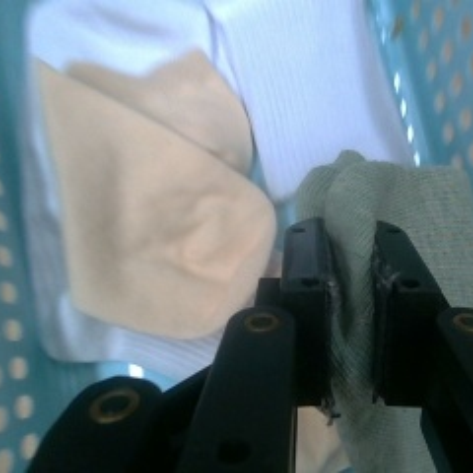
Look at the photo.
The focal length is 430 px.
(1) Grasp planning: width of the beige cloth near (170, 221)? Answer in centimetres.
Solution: ~7.3 cm
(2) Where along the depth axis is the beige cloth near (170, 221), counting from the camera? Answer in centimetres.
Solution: ~18.0 cm
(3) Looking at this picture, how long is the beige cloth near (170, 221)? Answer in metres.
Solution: ~0.114 m
